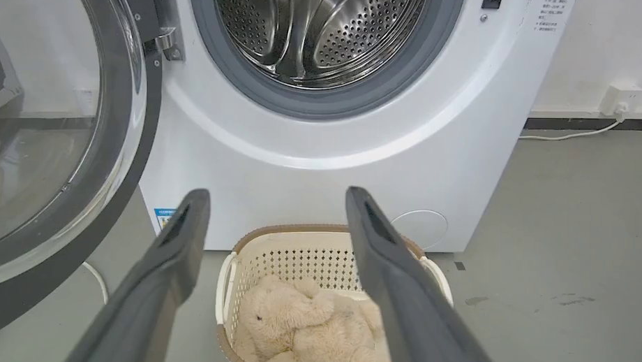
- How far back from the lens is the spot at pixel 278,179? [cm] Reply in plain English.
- Close to 55.7 centimeters.
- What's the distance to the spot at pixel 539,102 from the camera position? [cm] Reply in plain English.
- About 110.5 centimeters from the camera.
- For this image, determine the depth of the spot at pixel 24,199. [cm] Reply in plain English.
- It's 29.1 centimeters away.
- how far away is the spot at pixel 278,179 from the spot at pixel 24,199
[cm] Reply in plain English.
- Approximately 33.9 centimeters.
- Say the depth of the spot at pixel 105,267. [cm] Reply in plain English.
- Somewhere near 64.6 centimeters.
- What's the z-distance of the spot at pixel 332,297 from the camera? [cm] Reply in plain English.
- 48.0 centimeters.
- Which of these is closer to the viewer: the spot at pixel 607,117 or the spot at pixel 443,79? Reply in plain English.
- It looks like the spot at pixel 443,79 is nearer.
